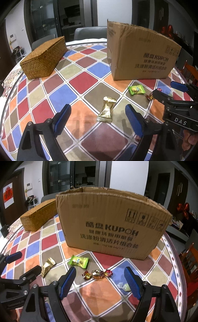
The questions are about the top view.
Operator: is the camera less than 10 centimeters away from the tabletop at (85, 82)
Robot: No.
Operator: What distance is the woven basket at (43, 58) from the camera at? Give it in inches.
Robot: 7.8 inches.
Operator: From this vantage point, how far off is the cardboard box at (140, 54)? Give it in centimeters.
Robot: 14.6 centimeters.
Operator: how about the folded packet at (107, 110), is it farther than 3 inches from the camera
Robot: Yes.
